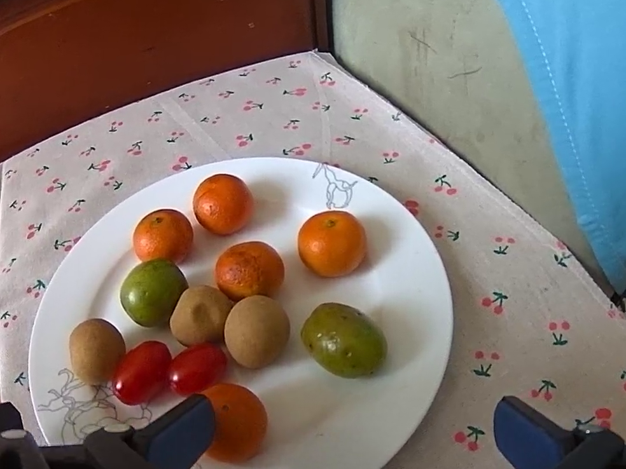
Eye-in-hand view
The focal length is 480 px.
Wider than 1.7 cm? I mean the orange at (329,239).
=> Yep.
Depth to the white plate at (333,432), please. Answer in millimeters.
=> The depth is 174 mm.
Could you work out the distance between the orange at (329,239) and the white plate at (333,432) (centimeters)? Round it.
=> About 8 cm.
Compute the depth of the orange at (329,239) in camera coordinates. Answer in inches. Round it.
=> I'd estimate 8 in.
